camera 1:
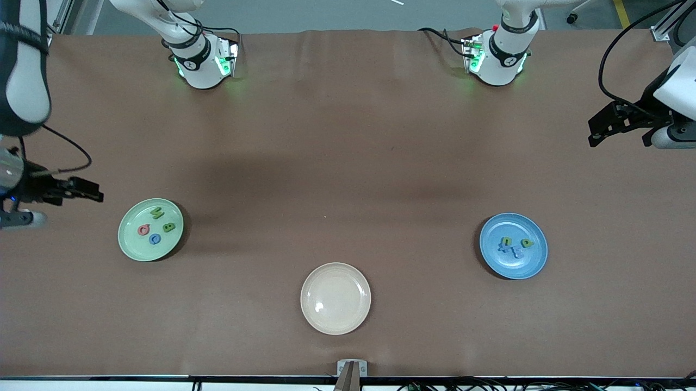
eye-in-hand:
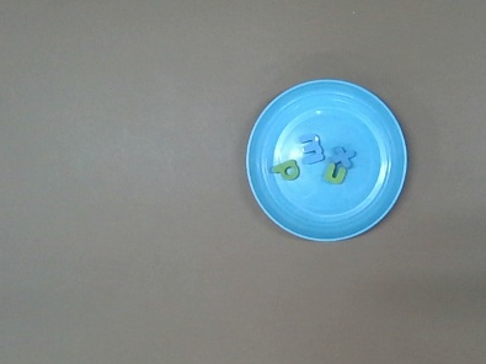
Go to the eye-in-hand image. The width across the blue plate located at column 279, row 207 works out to 8.0 inches.
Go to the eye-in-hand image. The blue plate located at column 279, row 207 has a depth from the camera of 24.2 inches.
